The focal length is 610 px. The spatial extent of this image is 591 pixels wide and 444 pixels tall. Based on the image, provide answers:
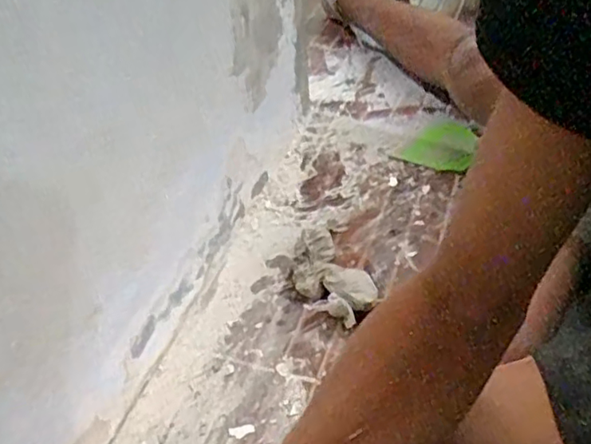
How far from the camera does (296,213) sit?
2.560 ft

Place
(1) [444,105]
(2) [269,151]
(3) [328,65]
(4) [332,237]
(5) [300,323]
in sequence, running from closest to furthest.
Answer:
(5) [300,323] < (4) [332,237] < (2) [269,151] < (1) [444,105] < (3) [328,65]

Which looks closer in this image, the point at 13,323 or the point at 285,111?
the point at 13,323

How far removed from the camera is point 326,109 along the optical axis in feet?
3.201

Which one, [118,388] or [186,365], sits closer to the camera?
[118,388]

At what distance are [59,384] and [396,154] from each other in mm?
561

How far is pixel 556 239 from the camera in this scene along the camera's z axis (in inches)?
27.06

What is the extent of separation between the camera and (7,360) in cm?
39.8

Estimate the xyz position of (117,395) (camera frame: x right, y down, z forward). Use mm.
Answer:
(-160, 157, 553)

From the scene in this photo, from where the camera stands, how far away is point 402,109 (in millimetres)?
955

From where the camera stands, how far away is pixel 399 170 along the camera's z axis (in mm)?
838

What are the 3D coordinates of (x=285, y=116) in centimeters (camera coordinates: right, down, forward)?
(-1.3, -14.7, 85.1)

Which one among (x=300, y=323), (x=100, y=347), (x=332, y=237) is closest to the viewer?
(x=100, y=347)

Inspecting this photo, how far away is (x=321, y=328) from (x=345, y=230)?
15.5cm

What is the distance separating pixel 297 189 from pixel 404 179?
147 mm

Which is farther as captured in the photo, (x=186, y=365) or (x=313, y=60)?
(x=313, y=60)

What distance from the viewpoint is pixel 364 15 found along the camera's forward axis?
1.160 meters

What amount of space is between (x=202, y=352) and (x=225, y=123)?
251 mm

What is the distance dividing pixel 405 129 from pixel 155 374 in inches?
20.74

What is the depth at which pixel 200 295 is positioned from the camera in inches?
26.82

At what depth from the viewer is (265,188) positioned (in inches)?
31.85

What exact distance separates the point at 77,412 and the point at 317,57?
791 millimetres

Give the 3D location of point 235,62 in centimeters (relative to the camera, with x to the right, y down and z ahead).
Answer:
(-6.4, -17.1, 65.5)
